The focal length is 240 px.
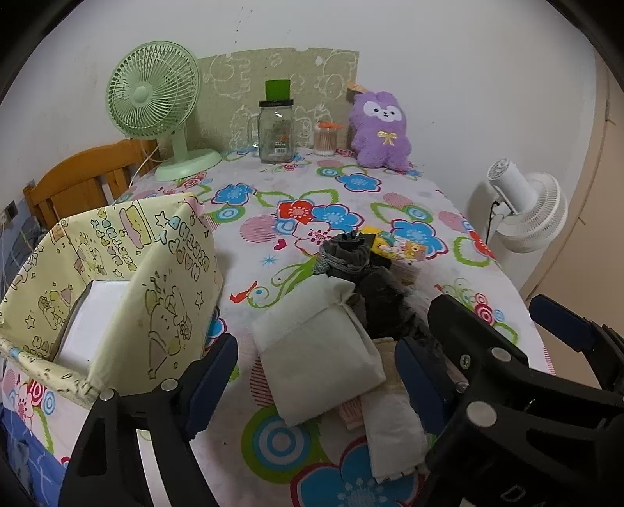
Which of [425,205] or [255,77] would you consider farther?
[255,77]

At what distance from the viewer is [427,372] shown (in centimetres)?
7.6

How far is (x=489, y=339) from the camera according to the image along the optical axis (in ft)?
0.207

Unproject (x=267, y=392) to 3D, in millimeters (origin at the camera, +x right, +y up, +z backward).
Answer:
(-33, -84, -152)

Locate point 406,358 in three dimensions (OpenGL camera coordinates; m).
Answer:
(0.039, -0.037, -0.092)

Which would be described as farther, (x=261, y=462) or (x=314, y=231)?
(x=314, y=231)

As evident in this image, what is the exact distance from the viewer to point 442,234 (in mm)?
302

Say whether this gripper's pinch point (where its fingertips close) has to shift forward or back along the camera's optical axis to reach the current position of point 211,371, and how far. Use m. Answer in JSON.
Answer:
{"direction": "back", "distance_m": 0.049}

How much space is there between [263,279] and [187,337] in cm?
10.4

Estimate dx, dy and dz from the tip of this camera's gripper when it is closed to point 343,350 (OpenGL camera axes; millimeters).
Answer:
(17, -11, -6)

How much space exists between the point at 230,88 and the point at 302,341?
0.627 metres

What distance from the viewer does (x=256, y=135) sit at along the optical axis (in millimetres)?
549

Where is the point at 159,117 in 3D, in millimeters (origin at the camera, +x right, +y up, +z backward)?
(-292, 292, -308)

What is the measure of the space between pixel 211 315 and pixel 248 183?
28.8 cm

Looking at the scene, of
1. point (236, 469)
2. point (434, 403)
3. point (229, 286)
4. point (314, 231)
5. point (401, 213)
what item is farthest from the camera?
point (401, 213)

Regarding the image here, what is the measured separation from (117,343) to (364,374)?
130mm

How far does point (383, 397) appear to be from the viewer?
0.128 m

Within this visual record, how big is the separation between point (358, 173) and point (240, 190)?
230mm

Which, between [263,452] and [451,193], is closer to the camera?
[263,452]

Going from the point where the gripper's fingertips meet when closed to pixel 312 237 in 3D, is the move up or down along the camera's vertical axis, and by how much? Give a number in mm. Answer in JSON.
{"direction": "up", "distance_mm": 76}

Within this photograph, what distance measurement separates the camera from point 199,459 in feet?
0.356

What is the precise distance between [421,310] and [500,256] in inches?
40.10

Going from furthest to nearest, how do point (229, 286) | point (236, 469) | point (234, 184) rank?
point (234, 184) → point (229, 286) → point (236, 469)

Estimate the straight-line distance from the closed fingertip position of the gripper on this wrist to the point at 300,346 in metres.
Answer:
0.024

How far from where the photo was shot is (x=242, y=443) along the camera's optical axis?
0.403 feet

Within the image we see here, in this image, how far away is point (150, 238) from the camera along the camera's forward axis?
17.0 centimetres

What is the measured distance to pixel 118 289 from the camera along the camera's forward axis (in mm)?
193
